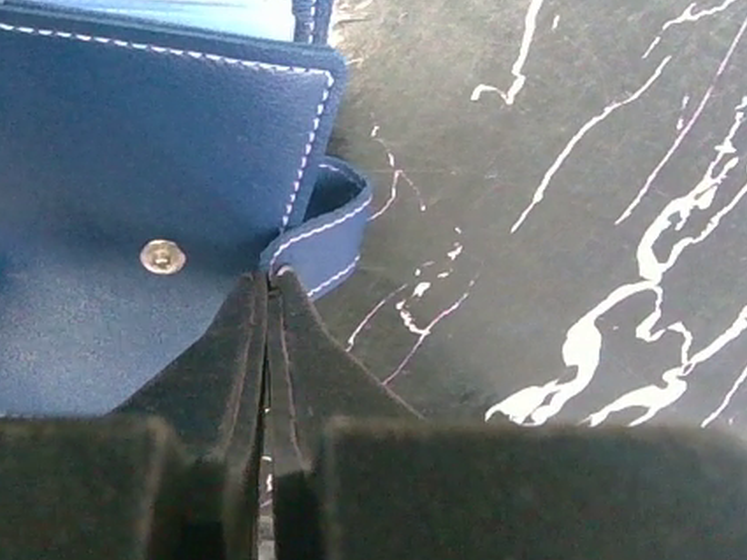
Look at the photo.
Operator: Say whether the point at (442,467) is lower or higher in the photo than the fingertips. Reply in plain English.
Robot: In the photo, the point at (442,467) appears lower than the fingertips.
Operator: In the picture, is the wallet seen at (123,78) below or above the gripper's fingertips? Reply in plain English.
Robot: The wallet seen at (123,78) appears above the gripper's fingertips in the picture.
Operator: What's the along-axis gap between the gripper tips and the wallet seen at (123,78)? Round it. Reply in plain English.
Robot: Close to 2 centimetres.
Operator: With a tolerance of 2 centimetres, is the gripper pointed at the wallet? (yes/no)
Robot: No.
